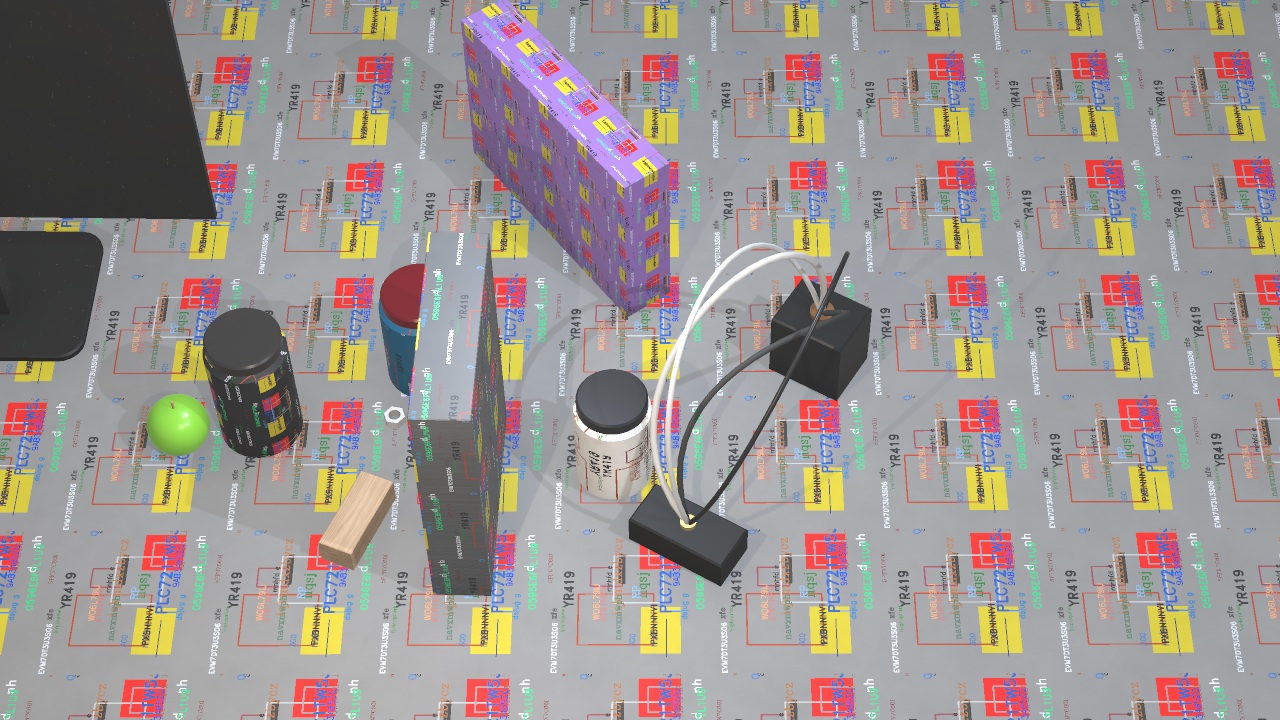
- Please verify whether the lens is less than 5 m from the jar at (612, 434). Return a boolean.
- true
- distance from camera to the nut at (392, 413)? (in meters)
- Approximately 2.52 m.
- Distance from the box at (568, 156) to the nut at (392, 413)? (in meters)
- approx 0.32 m
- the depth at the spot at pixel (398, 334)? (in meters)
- Roughly 2.45 m from the viewpoint.
